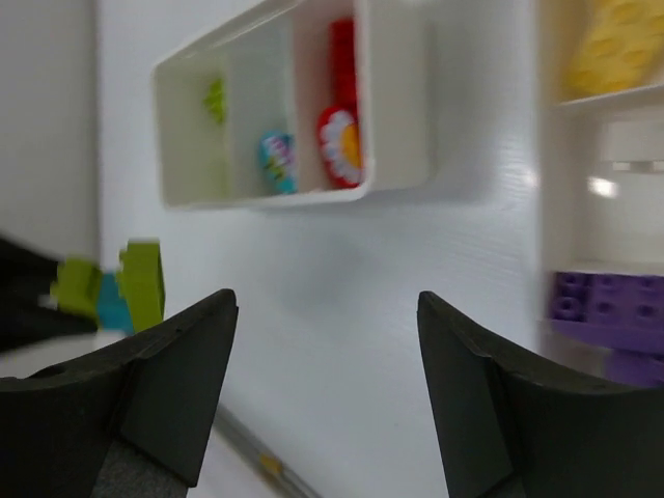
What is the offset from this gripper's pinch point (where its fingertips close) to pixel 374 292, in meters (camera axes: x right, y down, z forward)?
(0.035, 0.021, 0.208)

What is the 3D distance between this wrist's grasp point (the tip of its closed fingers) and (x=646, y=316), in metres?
0.15

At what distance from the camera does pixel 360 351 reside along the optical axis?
0.38m

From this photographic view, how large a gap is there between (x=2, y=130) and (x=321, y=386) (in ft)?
2.18

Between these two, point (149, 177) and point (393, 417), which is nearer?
point (393, 417)

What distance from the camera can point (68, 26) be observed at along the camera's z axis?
0.67m

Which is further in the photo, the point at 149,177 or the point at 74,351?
the point at 74,351

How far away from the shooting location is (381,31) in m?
0.22

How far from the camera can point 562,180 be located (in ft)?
0.71

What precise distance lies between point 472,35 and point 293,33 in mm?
125

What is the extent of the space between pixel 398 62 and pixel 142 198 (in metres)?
0.57

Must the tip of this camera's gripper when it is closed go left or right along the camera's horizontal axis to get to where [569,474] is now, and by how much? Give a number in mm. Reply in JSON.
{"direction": "right", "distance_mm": 37}

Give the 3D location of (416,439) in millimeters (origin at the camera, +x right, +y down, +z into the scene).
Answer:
(64, 164, 343)

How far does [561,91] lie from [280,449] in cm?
45.9

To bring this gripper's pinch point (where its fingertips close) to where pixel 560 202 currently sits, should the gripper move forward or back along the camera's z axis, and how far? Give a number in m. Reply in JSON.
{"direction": "forward", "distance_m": 0.067}

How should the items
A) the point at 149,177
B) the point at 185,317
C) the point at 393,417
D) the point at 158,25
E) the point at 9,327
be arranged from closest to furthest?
the point at 185,317, the point at 9,327, the point at 393,417, the point at 158,25, the point at 149,177

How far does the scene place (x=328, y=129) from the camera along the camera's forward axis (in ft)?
0.99

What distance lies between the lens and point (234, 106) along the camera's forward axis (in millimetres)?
353

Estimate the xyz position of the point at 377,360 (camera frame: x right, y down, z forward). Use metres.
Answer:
(0.032, 0.102, 0.363)

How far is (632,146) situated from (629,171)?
13 millimetres

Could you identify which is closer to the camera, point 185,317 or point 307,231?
point 185,317

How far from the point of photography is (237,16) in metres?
0.30

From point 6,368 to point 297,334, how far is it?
684mm

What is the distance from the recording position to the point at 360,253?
364 mm

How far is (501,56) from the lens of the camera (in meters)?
0.26

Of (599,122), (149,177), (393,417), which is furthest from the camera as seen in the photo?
(149,177)

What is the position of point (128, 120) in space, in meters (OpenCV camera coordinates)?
(-0.358, -0.210, 0.678)
